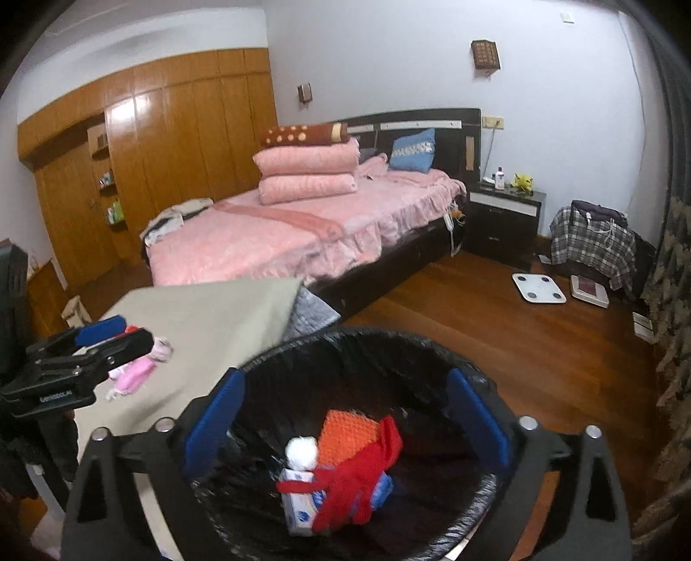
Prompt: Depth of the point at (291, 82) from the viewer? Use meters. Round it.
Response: About 2.6 m.

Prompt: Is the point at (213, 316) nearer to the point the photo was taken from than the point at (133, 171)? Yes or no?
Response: Yes.

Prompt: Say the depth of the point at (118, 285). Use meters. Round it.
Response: Approximately 2.1 m.

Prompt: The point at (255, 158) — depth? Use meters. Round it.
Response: The depth is 1.4 m.

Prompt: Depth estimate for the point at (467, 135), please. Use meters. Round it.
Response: About 1.5 m from the camera.

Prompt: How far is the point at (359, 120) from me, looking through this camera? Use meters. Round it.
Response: Looks like 2.2 m.

